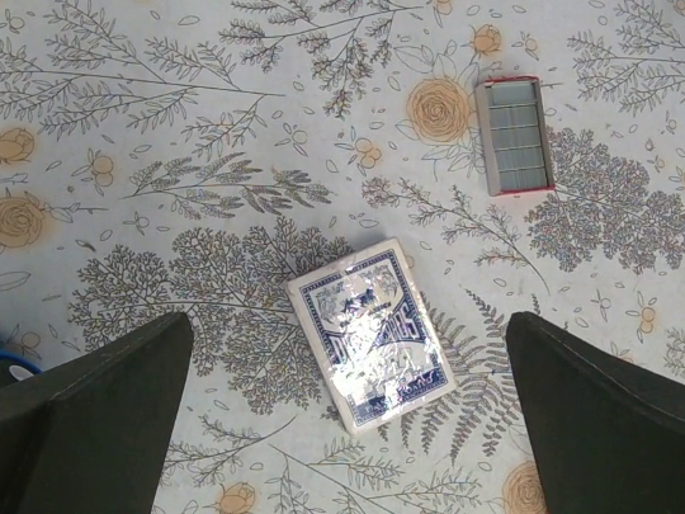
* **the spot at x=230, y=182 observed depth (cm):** 30.3
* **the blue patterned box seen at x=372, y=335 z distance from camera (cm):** 29.3
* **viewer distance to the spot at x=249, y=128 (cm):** 30.5
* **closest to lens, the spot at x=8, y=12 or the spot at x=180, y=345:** spot at x=180, y=345
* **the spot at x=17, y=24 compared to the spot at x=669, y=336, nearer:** spot at x=17, y=24
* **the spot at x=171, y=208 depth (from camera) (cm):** 29.7
